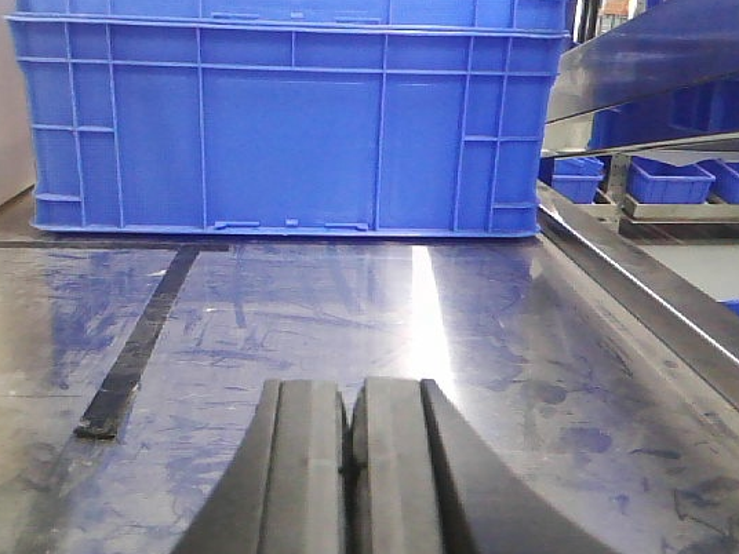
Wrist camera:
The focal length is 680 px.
I'd like the distance from the camera to pixel (200, 179). Answer: About 0.525 m.
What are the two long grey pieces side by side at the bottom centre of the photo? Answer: They are the fingers of the gripper.
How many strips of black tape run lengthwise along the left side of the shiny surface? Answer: Just one
what is distance of the metal rail at (656, 303) to the camera Answer: Approximately 0.416 m.
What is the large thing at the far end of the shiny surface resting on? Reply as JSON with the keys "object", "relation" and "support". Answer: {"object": "large blue plastic crate", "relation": "on", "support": "shiny metal surface"}
